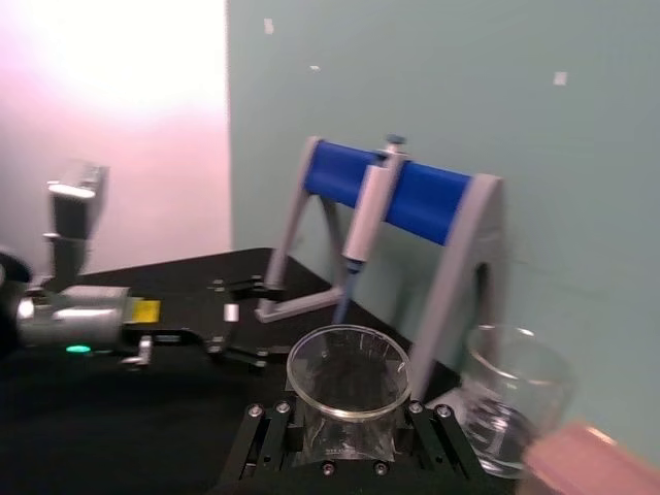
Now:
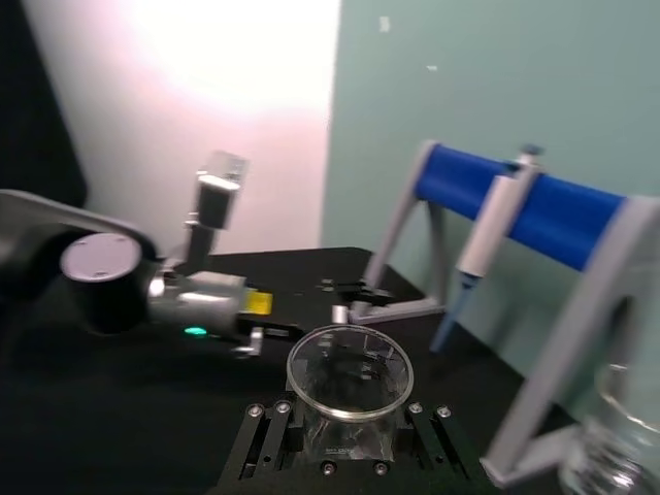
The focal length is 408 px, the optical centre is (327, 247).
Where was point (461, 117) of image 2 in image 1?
[345, 112]
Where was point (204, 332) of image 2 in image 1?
[88, 349]
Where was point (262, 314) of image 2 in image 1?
[150, 322]
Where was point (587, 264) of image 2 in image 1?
[447, 238]
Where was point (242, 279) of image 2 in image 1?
[126, 290]
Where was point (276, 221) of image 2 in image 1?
[184, 228]
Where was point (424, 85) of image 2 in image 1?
[310, 83]
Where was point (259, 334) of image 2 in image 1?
[148, 343]
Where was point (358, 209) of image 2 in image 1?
[264, 209]
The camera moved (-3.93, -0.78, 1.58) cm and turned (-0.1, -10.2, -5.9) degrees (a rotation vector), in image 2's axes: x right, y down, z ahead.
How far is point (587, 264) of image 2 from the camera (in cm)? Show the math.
Same point in image 1: (447, 238)
Lens distortion: small
Without the rotation = (447, 238) rotated by (0.1, 10.2, 5.9) degrees = (531, 254)
Parallax in x = 531 - 587 = -56 px
Pixels from centre = 531 - 327 = 204 px
Depth = (focal length * move right - pixels from centre * move ahead) / parallax = (408 * (-3.93) - 204 * 1.58) / (-56) = (-1603.44 - 322.32) / (-56) = -1925.76 / (-56) = 34.4 cm
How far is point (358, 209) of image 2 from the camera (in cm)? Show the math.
Same point in image 1: (264, 209)
Lens distortion: small
Without the rotation = (264, 209) rotated by (0.1, 10.2, 5.9) degrees = (341, 206)
Parallax in x = 341 - 358 = -17 px
Pixels from centre = 341 - 327 = 14 px
Depth = (focal length * move right - pixels from centre * move ahead) / parallax = (408 * (-3.93) - 14 * 1.58) / (-17) = (-1603.44 - 22.12) / (-17) = -1625.56 / (-17) = 95.6 cm
